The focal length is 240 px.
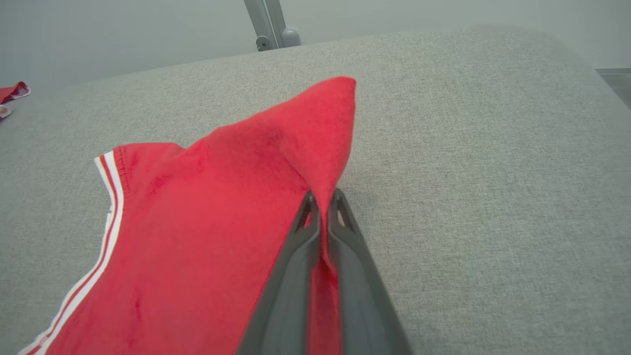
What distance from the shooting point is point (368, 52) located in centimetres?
28.7

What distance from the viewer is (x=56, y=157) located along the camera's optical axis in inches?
10.32

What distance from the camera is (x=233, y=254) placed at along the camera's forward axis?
15.5 cm

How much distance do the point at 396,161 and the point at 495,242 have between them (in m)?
0.09

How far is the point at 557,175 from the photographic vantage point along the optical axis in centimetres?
18.0

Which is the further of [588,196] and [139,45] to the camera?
[139,45]

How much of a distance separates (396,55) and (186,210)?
0.27 m

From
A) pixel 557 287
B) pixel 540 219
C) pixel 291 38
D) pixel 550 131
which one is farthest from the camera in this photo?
pixel 291 38

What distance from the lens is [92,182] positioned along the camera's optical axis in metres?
0.23

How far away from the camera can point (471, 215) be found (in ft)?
0.57

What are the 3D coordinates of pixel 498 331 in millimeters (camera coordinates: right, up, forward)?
(109, -92, 140)

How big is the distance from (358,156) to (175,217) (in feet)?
0.49

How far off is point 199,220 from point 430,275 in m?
0.16

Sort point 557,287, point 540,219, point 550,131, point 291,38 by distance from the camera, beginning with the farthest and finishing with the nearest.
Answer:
point 291,38, point 550,131, point 540,219, point 557,287

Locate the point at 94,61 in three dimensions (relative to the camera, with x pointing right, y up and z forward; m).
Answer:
(-0.590, 0.307, 0.620)

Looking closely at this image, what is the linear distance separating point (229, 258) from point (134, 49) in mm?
706

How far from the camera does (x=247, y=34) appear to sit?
56.9cm

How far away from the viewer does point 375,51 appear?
0.940 feet

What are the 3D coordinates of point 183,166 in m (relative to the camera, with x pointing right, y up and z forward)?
(-0.102, 0.007, 0.187)

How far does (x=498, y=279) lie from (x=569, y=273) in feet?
0.15

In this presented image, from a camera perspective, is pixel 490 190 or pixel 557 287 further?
pixel 490 190

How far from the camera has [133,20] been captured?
53.5 cm

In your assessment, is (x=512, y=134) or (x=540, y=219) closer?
(x=540, y=219)
